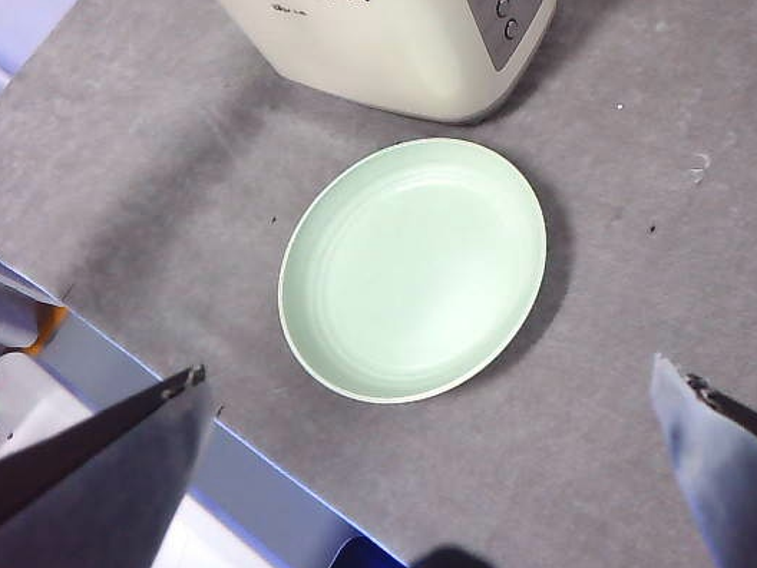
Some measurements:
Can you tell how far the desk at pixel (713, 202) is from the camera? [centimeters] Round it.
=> 41 centimeters
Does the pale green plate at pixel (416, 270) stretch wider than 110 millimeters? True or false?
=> True
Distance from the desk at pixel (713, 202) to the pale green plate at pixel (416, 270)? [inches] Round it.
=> 8 inches
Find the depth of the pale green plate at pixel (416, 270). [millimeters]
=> 461 millimeters
